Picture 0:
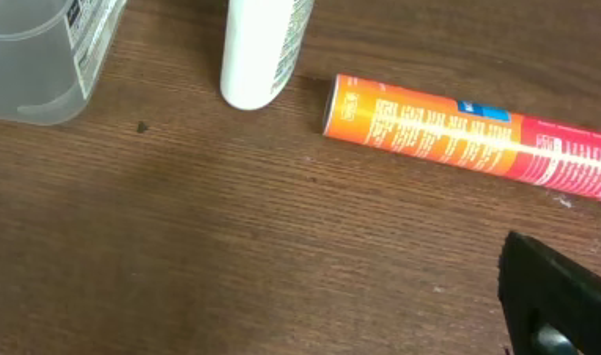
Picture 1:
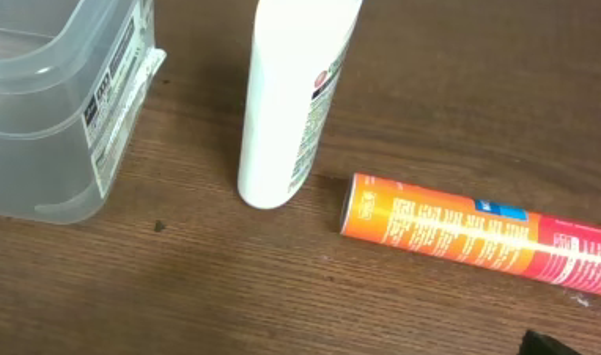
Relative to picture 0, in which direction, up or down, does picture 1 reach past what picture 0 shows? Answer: up
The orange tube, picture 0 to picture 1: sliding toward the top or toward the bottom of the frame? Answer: toward the bottom
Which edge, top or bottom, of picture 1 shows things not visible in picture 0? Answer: top
